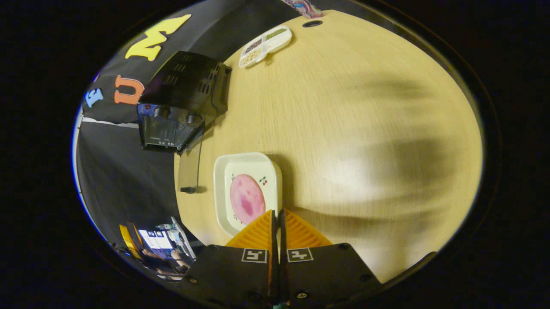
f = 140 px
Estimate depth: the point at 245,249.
About 2.4 inches
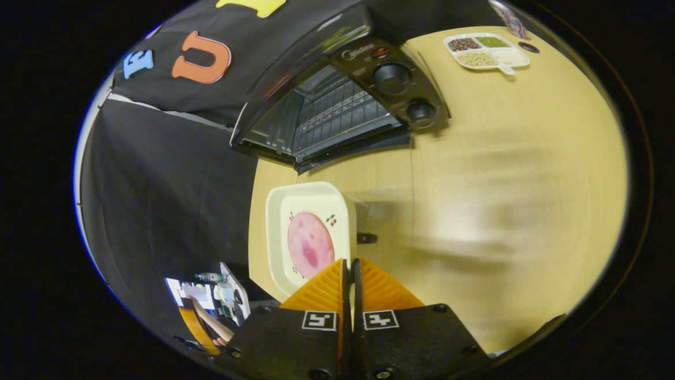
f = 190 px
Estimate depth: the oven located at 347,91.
About 13.4 inches
